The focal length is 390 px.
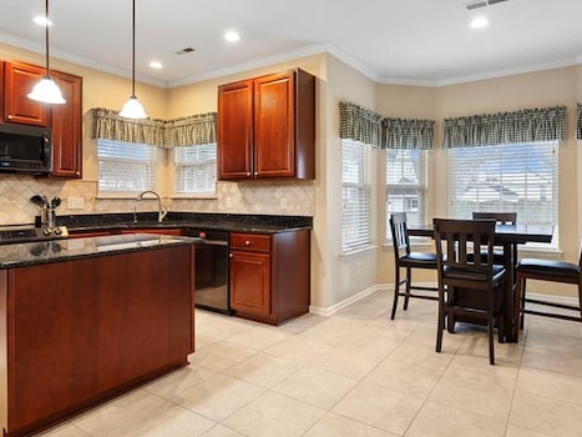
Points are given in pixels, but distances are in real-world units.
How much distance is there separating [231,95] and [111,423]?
10.7 ft

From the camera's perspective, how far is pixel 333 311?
4.14m

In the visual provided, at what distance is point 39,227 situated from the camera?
389 cm

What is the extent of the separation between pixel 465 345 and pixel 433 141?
2.76 m

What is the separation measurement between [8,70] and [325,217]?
3281mm

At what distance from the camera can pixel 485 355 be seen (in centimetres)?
300

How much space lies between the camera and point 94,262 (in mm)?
2257

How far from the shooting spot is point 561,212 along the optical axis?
4331mm

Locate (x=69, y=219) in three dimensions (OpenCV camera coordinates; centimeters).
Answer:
(-242, 0, 439)

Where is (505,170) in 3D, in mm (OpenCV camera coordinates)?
(2624, -589, 4688)

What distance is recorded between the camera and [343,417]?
86.6 inches

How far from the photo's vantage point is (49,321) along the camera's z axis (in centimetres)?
207

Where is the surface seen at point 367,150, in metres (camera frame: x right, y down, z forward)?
(0.95, -0.85, 4.82)

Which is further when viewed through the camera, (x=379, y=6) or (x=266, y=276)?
(x=266, y=276)

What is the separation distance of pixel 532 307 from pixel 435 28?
3194 mm

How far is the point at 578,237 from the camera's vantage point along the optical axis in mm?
4234

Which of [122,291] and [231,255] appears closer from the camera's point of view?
[122,291]

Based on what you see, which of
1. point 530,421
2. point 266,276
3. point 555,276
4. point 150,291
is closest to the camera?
point 530,421

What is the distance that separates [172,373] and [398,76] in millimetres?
4226

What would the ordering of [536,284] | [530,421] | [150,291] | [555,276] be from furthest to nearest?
[536,284]
[555,276]
[150,291]
[530,421]

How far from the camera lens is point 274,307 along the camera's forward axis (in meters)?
3.69

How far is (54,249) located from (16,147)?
2.06 meters

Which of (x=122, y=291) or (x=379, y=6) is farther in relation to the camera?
(x=379, y=6)
